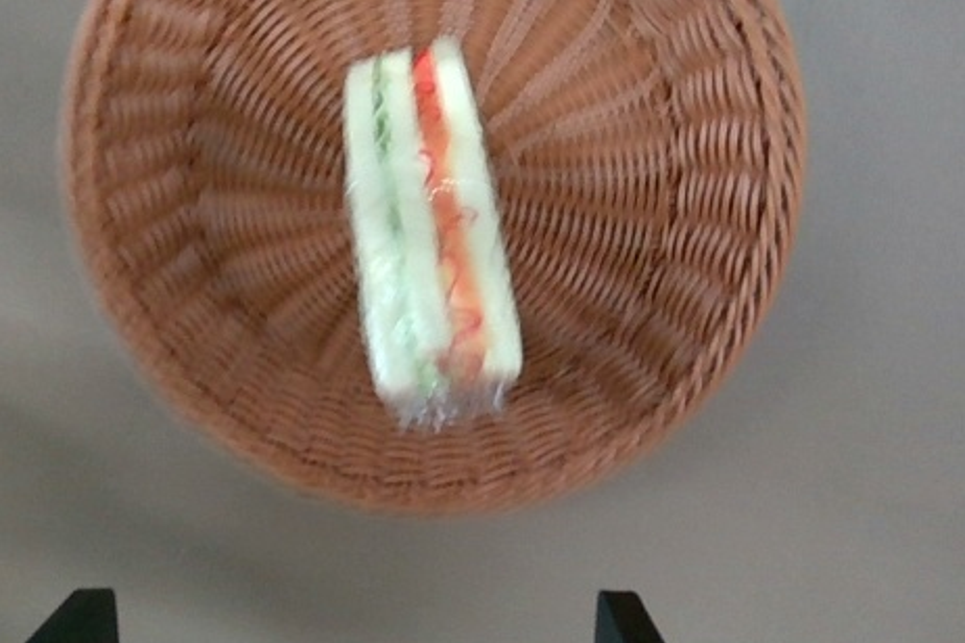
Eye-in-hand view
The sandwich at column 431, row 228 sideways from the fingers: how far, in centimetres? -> Right 1.6 cm
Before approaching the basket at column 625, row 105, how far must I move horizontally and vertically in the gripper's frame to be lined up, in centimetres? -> Right 9.9 cm, up 12.2 cm
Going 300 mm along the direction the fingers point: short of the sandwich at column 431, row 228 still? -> No
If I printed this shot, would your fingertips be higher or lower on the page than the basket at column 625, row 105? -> Lower
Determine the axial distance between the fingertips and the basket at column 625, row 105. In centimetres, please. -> 20.3 cm
